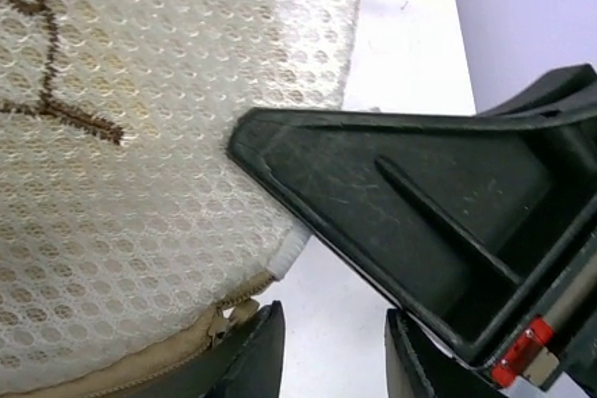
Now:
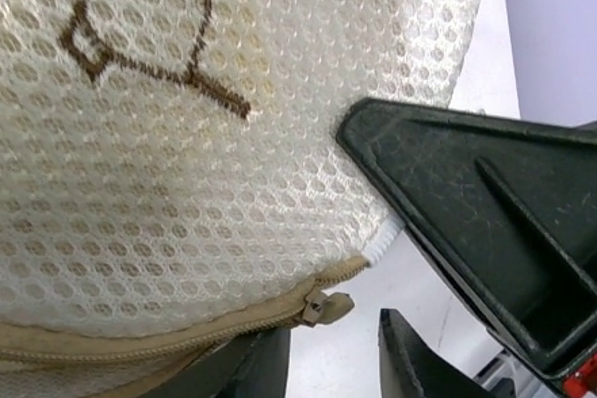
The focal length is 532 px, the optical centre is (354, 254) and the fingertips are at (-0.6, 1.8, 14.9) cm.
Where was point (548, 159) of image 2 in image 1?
[448, 149]
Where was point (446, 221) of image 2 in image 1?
[353, 225]
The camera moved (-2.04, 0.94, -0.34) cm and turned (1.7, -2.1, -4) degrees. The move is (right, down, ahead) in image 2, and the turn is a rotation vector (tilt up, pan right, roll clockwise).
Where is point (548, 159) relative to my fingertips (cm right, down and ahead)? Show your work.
Match in image 1: (448, 149)
Lens distortion: small
Corrected for the turn = (448, 149) rotated by (-1.7, 2.1, 4) degrees = (474, 172)
Parallax in x = 474 − 548 = -74 px
Pixels from centre = 474 − 354 = 120 px
Depth = (focal length × move right − pixels from centre × move ahead) ÷ parallax = (532 × (-2.04) − 120 × (-0.34)) ÷ (-74) = (-1085.28 − (-40.8)) ÷ (-74) = -1044.48 ÷ (-74) = 14.1 cm
Right of the camera = (x − centre x) × depth ÷ focal length = (548 − 354) × 14.1 ÷ 532 = 5.1 cm
Down from the camera = (y − centre y) × depth ÷ focal length = (159 − 254) × 14.1 ÷ 532 = -2.5 cm
From the fingertips = (right, down, depth) − fingertips = (5.1, -2.5, 14.1) − (-0.6, 1.8, 14.9) = (5.7, -4.3, -0.8) cm
Between the fingers? no
